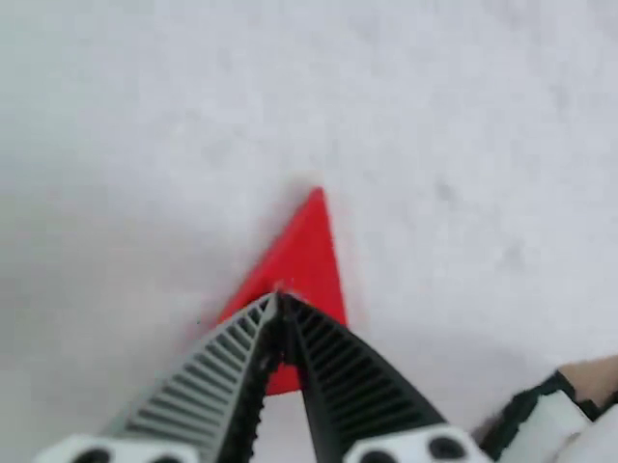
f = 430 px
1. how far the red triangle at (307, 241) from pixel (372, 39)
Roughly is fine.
6 cm
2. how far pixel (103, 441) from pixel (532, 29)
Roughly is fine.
13 cm
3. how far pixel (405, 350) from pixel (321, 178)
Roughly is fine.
7 cm
